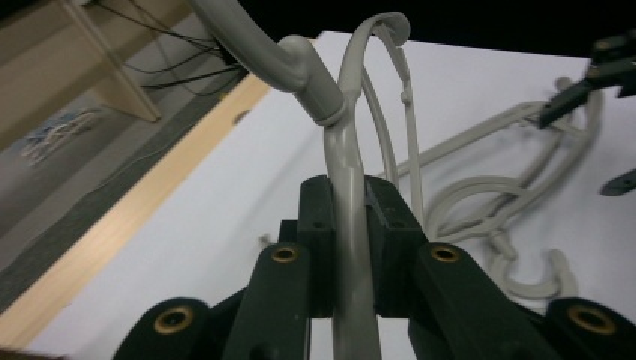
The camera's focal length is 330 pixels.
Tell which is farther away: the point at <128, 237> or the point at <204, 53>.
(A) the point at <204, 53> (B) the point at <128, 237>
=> A
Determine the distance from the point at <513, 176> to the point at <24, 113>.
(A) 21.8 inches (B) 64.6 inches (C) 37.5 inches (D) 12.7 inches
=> B
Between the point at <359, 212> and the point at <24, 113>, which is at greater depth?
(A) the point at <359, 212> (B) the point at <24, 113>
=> B
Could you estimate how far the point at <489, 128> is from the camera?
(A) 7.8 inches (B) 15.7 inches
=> B
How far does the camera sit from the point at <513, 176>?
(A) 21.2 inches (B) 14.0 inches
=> B
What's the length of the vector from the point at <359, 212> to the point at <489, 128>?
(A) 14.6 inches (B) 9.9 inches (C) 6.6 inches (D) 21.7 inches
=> A
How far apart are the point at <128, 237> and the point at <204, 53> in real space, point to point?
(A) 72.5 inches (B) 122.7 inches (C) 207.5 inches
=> A
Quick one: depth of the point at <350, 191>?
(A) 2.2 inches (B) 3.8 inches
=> B
